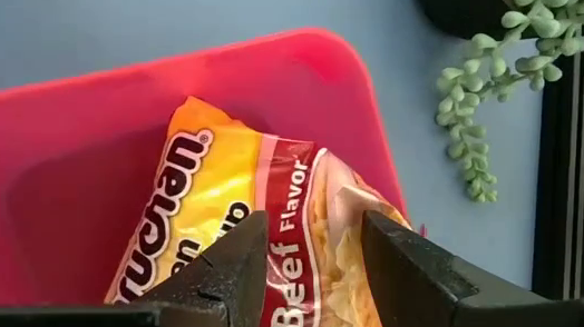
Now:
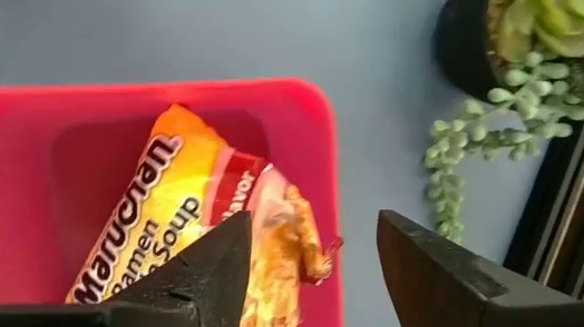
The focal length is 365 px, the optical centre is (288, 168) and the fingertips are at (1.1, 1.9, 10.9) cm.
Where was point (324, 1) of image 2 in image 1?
out of view
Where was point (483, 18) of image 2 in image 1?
out of view
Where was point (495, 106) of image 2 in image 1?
[508, 34]
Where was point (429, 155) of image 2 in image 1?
[443, 109]
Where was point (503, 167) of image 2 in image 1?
[511, 108]
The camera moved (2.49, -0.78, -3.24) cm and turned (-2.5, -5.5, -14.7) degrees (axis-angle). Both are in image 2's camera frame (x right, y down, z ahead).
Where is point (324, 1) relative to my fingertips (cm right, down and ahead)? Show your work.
In image 1: out of view, so can't triangulate
Estimated depth ~ 20.5 cm
Right of the camera = (x - centre x) * depth / focal length = (324 - 288) * 20.5 / 365 = 2.0 cm
Down from the camera = (y - centre y) * depth / focal length = (1 - 168) * 20.5 / 365 = -9.4 cm
Offset = (right, down, depth) - fingertips = (2.0, -9.4, 20.5) - (1.1, 1.9, 10.9) = (0.9, -11.3, 9.6) cm
Would closing now pinch that exact spot? no
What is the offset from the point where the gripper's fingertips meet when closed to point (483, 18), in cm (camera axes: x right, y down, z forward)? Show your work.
In image 1: out of view, so can't triangulate
Estimated depth ~ 17.7 cm
Right of the camera ~ 9.6 cm
Down from the camera ~ -7.4 cm
Offset = (right, down, depth) - fingertips = (9.6, -7.4, 17.7) - (1.1, 1.9, 10.9) = (8.5, -9.3, 6.8) cm
Would closing now pinch that exact spot? no
